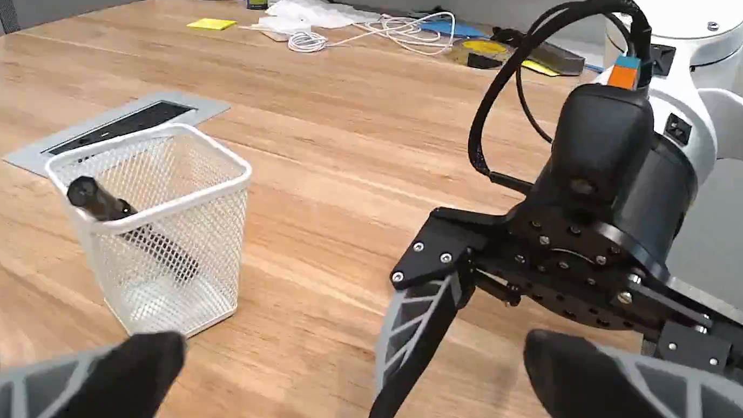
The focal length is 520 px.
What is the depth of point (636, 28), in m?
0.208
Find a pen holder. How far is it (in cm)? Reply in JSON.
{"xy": [163, 264], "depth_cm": 28.2}
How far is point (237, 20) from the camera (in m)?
1.108
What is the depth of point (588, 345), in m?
0.095
